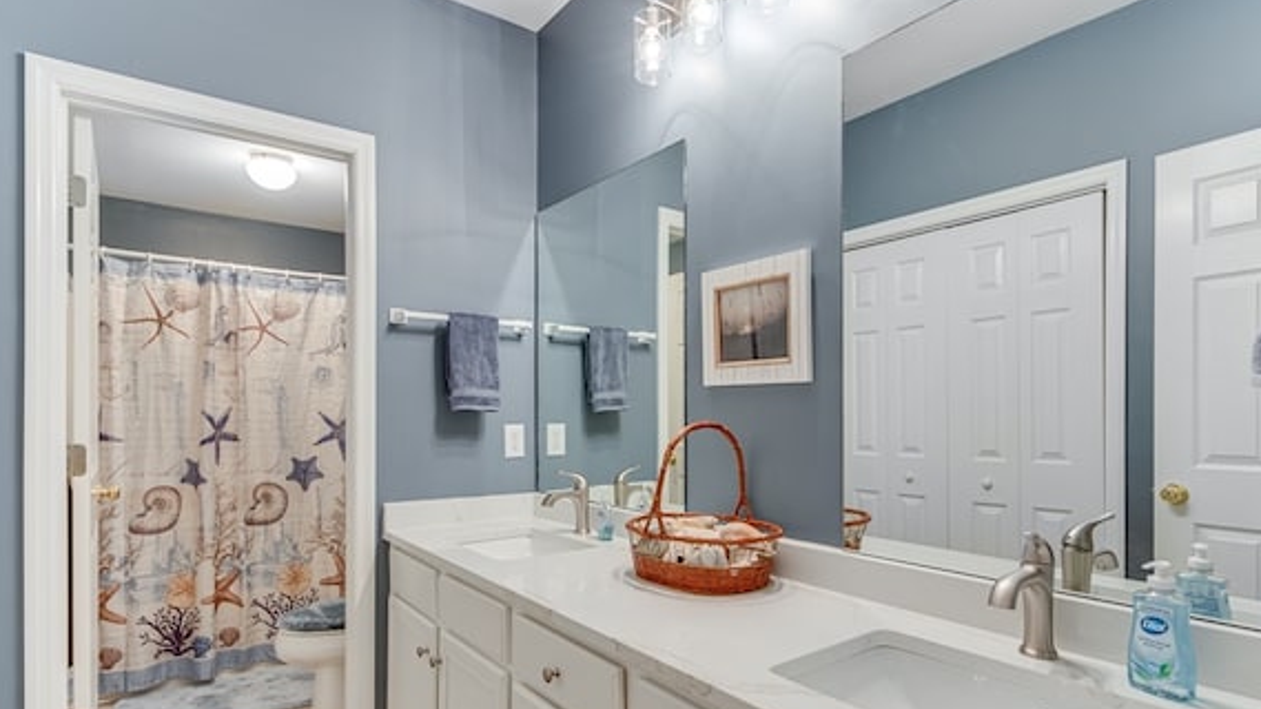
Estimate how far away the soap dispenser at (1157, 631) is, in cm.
85.0
